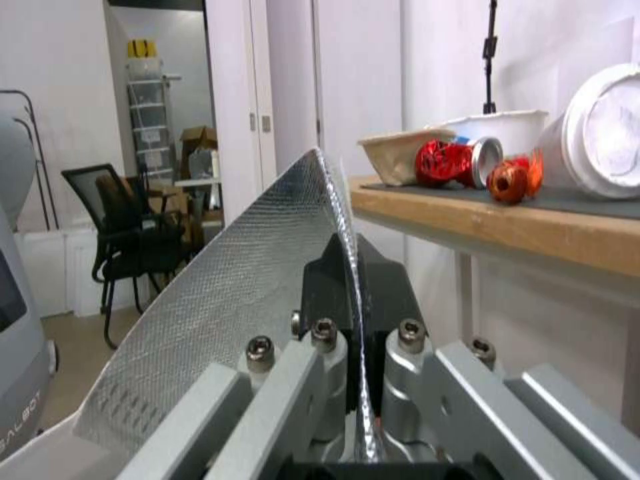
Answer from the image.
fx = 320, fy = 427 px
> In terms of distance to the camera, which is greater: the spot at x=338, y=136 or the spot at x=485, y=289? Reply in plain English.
Looks like the spot at x=338, y=136.
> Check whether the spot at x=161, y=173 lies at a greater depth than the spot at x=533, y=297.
Yes
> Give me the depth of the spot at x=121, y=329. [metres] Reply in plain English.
Approximately 2.25 meters.
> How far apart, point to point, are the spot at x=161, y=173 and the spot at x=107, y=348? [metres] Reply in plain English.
That's roughly 2.26 meters.
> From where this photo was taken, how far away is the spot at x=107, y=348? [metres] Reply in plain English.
It's about 2.03 meters away.
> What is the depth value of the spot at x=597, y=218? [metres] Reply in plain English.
Close to 0.24 meters.
